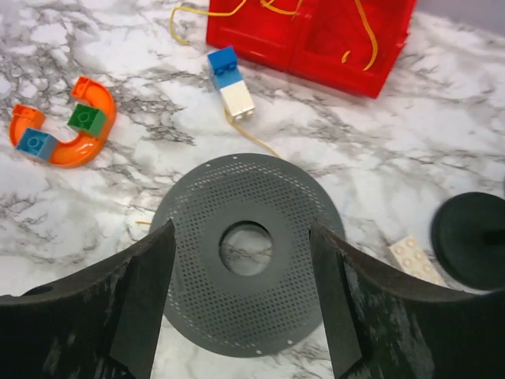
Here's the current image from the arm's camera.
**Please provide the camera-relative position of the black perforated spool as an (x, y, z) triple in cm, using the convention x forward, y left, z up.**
(32.2, 0.9, -0.4)

